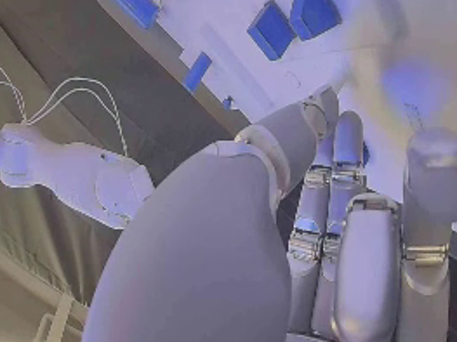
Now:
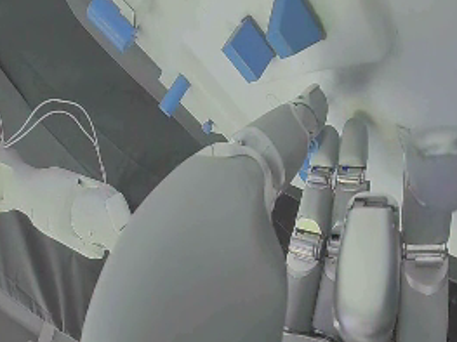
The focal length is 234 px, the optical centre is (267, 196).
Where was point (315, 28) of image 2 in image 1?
[332, 15]
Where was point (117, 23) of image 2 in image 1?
[141, 4]
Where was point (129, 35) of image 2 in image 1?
[152, 15]
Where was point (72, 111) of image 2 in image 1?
[93, 89]
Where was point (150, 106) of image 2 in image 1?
[170, 84]
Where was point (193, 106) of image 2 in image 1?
[214, 84]
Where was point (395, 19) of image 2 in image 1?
[403, 9]
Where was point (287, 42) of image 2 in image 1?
[307, 26]
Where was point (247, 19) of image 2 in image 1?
[270, 4]
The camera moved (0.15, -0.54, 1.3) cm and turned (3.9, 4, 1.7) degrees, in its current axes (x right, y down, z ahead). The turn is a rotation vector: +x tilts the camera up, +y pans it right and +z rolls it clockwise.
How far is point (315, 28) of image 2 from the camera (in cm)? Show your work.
Same point in image 1: (332, 15)
Lens distortion: too large to triangulate
Depth by eye: about 8.2 cm
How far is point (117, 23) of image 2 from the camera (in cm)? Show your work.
Same point in image 1: (141, 4)
Lens distortion: too large to triangulate
Depth by eye: about 21.4 cm
